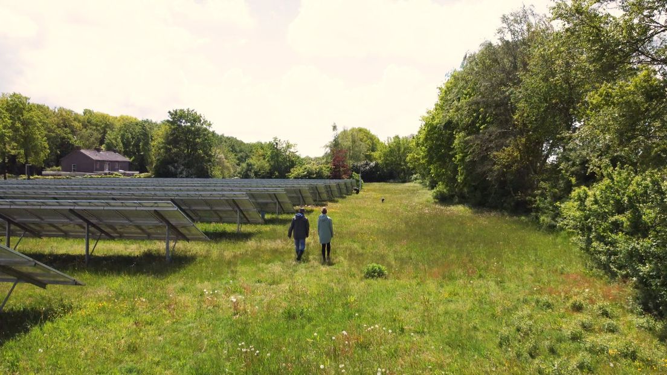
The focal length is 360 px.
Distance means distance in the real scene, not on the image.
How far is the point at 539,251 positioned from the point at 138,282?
15.3 m

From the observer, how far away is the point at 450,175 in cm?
3891

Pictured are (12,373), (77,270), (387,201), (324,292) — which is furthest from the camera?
(387,201)

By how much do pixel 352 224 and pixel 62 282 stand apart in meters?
17.3

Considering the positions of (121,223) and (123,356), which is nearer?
(123,356)

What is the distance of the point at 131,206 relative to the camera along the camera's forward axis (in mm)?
12156

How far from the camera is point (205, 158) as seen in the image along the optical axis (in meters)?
67.8

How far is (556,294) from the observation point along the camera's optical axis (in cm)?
986

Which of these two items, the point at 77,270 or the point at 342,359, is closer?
the point at 342,359

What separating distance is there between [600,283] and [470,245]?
6.05m

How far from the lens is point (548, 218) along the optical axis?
21078mm

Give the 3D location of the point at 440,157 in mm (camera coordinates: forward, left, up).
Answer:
(39875, -11793, 3307)

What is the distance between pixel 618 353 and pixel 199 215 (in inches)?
725

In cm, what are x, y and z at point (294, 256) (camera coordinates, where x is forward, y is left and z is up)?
(1427, 154, -271)

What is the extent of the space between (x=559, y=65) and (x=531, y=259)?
8026 mm

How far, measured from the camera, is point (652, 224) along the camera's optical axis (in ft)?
31.3

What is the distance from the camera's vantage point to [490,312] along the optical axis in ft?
28.4

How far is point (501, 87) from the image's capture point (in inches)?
1026

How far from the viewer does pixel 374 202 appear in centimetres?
4106

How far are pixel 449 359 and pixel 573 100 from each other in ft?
71.2

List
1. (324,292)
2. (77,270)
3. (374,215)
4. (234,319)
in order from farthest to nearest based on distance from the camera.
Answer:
(374,215)
(77,270)
(324,292)
(234,319)

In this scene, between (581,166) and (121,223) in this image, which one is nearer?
(121,223)

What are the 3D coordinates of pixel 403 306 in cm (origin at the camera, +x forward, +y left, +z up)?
(906, -175, -298)
